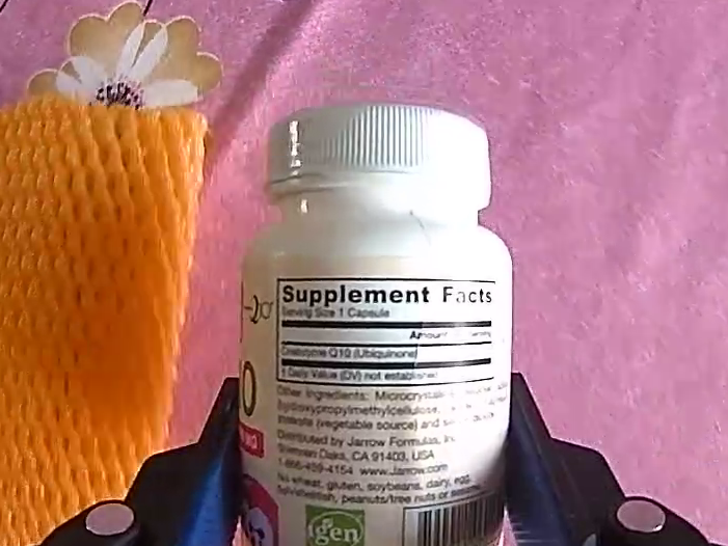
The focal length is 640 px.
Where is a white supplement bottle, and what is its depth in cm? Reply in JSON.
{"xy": [380, 369], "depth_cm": 7.6}
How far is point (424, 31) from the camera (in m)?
0.17
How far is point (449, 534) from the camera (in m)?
0.08
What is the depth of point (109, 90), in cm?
17.3
